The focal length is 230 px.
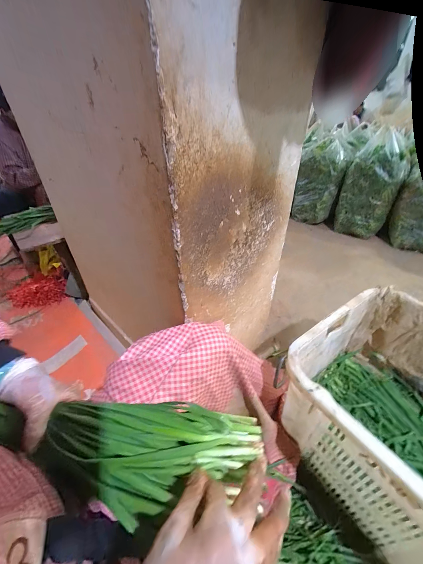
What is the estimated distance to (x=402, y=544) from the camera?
1.290ft

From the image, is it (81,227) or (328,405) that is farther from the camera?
(81,227)

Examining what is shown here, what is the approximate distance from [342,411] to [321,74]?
771 mm

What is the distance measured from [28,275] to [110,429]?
126.3cm

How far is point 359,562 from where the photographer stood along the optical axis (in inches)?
17.73

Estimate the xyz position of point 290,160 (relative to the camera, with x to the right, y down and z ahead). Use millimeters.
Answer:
(164, -252, 484)

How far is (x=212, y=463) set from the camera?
25.5cm

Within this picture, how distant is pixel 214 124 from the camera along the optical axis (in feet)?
0.99

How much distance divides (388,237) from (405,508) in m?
1.45

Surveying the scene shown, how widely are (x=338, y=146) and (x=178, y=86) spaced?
5.372 ft

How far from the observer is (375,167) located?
1343 millimetres

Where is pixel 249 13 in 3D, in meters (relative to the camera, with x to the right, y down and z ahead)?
(0.047, -0.331, 0.287)

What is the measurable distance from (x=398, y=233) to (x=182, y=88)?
62.61 inches

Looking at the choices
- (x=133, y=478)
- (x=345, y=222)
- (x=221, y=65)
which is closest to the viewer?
(x=133, y=478)

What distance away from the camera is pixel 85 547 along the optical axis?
0.22 meters

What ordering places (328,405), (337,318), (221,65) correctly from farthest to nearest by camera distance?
(337,318) > (328,405) > (221,65)

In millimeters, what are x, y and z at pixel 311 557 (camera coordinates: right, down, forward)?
(198, 545, 462)

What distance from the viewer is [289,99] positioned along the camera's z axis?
15.83 inches

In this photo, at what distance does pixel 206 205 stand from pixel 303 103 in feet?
0.96

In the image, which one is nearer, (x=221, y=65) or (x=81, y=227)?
(x=221, y=65)

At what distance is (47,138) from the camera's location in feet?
1.72

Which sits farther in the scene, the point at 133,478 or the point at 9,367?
the point at 9,367

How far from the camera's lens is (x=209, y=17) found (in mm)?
242
